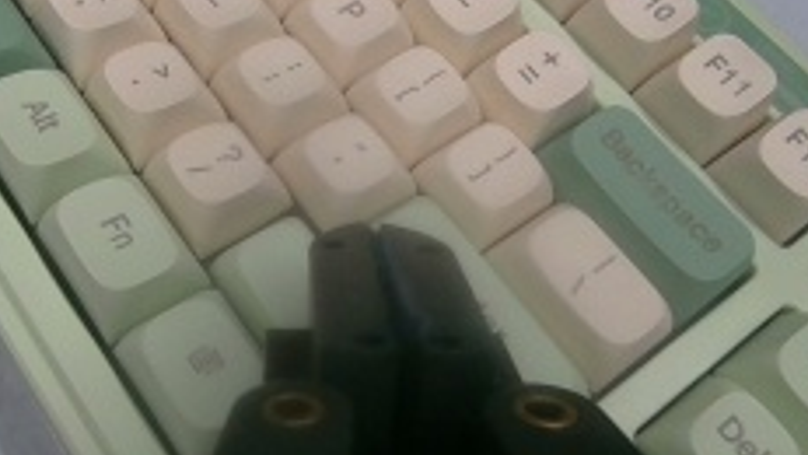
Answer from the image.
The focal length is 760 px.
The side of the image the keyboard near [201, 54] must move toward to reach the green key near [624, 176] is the right.
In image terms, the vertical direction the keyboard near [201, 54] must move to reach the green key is down.
